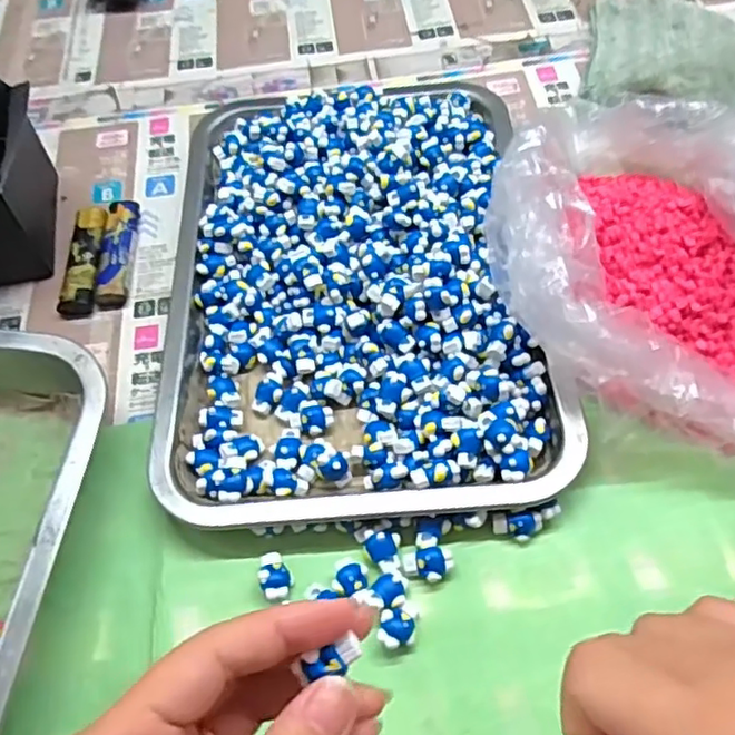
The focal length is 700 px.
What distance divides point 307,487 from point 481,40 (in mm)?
391

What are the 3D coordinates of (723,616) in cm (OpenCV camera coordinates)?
(11.4, 8.0, 22.3)

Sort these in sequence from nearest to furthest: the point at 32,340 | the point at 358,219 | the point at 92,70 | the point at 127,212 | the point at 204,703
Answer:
the point at 204,703 → the point at 32,340 → the point at 358,219 → the point at 127,212 → the point at 92,70

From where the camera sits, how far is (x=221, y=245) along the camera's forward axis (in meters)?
0.41

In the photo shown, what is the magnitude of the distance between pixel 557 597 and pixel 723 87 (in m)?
0.35

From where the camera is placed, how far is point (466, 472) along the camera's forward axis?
0.33 metres

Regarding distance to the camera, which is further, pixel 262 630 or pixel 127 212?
pixel 127 212

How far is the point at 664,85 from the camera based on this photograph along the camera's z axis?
0.45 metres

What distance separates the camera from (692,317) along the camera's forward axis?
1.173 feet

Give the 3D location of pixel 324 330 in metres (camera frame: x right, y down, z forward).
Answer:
(-0.023, -0.020, 0.381)

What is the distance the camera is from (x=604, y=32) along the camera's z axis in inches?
20.81

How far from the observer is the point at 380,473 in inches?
12.97

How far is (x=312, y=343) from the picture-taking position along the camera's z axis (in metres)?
0.38

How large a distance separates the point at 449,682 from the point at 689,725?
13.8 cm

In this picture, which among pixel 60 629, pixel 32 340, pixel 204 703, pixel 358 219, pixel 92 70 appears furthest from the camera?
pixel 92 70

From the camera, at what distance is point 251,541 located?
1.088ft

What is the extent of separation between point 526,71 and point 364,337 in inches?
11.00

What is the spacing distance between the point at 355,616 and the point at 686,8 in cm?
50.8

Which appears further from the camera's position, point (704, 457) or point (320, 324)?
point (320, 324)

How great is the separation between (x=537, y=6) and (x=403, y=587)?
1.573ft

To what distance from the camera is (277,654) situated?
0.663ft

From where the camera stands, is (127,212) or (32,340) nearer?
(32,340)

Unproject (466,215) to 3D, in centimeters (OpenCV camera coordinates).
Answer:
(5.7, -8.7, 40.0)
